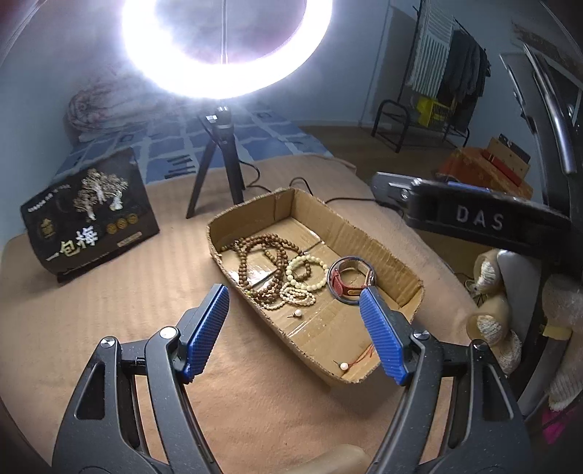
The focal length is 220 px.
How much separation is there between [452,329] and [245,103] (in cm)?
122.7

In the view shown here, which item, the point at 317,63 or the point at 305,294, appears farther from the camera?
the point at 317,63

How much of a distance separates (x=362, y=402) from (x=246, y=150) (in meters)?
0.624

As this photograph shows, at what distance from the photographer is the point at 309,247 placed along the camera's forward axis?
0.351 m

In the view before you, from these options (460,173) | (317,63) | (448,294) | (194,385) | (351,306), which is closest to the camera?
(194,385)

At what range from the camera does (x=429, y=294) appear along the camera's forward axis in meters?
0.313

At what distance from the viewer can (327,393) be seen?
202mm

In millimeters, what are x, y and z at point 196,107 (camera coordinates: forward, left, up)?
(858, 441, 566)

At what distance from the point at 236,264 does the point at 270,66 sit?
274 millimetres

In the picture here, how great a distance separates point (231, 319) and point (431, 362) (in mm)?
245

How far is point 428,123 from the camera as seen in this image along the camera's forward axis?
1.620 metres

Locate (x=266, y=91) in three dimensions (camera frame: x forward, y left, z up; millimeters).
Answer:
(1413, 183, 1010)

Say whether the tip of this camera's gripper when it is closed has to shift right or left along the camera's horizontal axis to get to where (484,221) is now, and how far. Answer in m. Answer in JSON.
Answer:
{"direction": "right", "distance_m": 0.076}

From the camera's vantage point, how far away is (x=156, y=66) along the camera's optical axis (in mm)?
173

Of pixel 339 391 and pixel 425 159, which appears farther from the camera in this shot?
pixel 425 159

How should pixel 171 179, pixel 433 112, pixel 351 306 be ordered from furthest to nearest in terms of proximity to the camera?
pixel 433 112
pixel 171 179
pixel 351 306

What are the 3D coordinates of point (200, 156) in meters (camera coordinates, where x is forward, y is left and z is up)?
(0.561, 0.252, 0.202)

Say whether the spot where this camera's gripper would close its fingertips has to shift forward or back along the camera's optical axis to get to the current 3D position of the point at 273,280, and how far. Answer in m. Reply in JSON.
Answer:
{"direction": "forward", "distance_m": 0.154}

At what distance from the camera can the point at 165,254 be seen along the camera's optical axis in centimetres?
31.3

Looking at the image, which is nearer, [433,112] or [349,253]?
[349,253]

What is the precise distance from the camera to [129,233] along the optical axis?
0.291 m

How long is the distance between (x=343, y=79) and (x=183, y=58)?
1815 mm

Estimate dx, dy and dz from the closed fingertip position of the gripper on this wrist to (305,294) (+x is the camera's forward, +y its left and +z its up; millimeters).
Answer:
(160, -18, -52)

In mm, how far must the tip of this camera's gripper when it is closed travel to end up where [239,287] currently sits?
111

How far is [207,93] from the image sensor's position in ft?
0.761

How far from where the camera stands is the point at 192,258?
316 mm

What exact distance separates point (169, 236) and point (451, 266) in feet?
3.395
